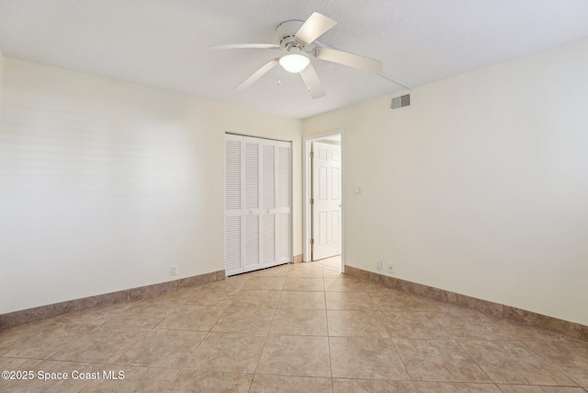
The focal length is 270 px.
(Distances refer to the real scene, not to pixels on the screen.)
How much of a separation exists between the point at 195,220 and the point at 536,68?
13.1ft

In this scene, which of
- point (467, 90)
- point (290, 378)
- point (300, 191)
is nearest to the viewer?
point (290, 378)

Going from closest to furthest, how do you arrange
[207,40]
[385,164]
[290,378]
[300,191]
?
[290,378] → [207,40] → [385,164] → [300,191]

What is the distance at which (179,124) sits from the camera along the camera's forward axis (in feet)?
11.2

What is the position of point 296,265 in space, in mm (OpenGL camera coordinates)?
(39, -1169, -4508)

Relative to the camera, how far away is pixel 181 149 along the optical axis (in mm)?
3443

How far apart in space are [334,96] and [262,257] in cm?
264

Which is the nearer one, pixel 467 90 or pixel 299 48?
pixel 299 48

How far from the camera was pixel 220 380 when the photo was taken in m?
1.75

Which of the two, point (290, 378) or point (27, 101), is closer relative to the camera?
point (290, 378)

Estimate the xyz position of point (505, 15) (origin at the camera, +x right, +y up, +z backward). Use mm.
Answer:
(1487, 1271, -1866)

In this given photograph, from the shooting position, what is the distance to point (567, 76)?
226 cm

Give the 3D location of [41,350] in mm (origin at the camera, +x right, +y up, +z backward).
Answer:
(-1980, -1204, -2086)

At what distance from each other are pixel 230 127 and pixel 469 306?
12.1ft

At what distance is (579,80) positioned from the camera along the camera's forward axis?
7.26ft

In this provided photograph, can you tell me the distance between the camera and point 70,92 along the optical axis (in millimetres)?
2721

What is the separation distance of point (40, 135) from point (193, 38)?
1.83 metres

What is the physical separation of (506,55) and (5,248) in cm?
492

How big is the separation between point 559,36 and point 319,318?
3.15 metres

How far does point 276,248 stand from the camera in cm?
445

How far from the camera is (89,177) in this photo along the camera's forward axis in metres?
2.82

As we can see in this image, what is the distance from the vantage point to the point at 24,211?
8.22 ft

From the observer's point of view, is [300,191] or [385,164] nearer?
[385,164]
